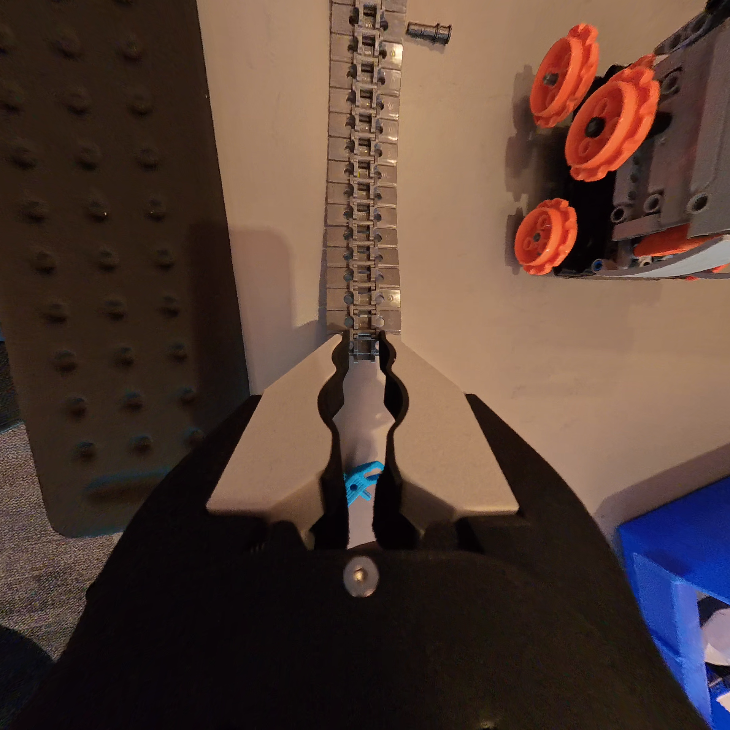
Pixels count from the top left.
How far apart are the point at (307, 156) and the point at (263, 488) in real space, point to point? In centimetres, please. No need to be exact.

My estimate is 17 centimetres.

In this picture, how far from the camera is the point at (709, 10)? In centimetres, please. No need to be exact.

11 centimetres.

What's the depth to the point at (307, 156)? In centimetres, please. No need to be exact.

I'd estimate 17 centimetres.

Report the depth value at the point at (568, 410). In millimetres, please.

It's about 218 millimetres away.

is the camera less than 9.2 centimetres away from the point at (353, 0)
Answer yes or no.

no

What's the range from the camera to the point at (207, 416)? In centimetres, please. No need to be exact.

About 15 centimetres from the camera.

